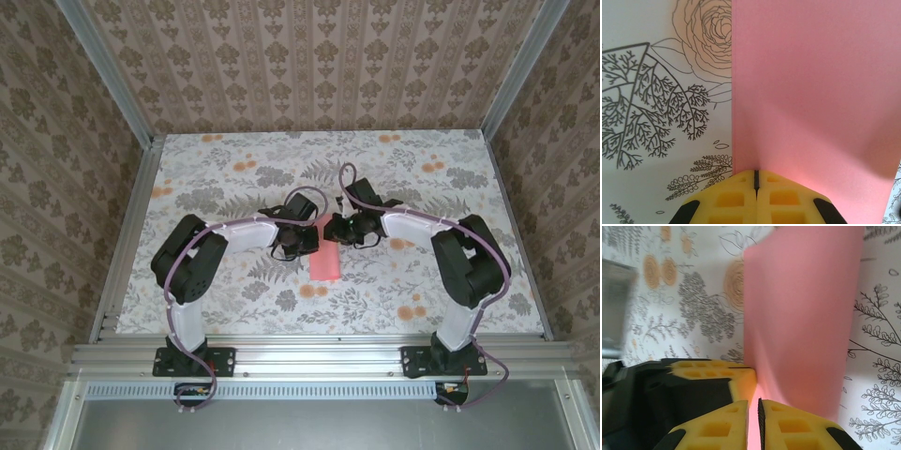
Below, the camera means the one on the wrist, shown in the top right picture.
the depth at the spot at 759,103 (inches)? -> 3.3
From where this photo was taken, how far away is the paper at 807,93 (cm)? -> 9.3
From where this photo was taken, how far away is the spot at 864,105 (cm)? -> 11.2
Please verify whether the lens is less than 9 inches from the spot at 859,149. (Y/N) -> Y
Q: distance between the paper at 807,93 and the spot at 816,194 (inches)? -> 1.9
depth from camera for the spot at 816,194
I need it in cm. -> 6.5
